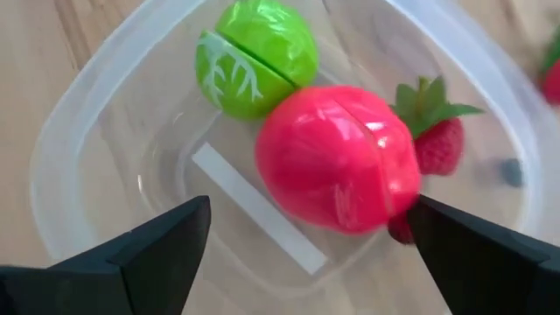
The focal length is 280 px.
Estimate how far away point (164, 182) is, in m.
0.152
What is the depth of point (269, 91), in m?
0.102
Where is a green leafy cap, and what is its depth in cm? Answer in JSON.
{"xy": [423, 108], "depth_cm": 12.8}
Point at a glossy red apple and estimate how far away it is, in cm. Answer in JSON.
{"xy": [337, 165], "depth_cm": 8.1}
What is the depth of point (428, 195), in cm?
14.2
